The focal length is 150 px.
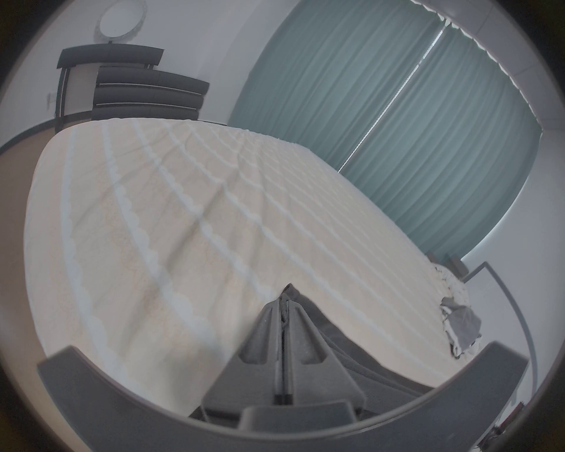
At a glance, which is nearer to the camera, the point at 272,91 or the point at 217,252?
the point at 217,252

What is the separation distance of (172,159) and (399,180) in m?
1.645

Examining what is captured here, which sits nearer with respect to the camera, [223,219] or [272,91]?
[223,219]

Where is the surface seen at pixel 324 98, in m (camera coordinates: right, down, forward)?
(0.421, -1.270, 1.213)

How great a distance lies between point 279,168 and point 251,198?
23.6 cm

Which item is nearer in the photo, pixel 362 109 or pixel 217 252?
pixel 217 252

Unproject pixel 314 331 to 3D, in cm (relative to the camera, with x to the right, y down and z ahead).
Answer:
(1.6, 5.1, 6.4)

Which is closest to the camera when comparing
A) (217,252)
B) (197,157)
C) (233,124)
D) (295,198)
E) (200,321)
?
(200,321)

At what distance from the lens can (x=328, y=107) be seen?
1.240 metres

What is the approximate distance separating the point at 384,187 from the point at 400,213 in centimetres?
31.1

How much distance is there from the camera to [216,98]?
1415 millimetres

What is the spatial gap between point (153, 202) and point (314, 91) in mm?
1787

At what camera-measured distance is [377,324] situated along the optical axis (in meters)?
0.204

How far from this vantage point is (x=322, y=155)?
1.466m

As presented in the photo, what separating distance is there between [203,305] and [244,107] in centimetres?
223.8

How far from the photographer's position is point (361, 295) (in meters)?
0.238

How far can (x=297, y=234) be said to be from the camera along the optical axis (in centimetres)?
26.5

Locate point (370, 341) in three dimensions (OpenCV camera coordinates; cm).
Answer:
(13.2, 17.2, 17.4)

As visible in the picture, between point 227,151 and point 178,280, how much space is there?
35.0cm

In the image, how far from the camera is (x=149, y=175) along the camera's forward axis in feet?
0.569

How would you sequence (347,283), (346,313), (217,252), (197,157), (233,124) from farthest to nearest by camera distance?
1. (233,124)
2. (197,157)
3. (347,283)
4. (346,313)
5. (217,252)

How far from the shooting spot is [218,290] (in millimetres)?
135

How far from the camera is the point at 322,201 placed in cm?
44.4
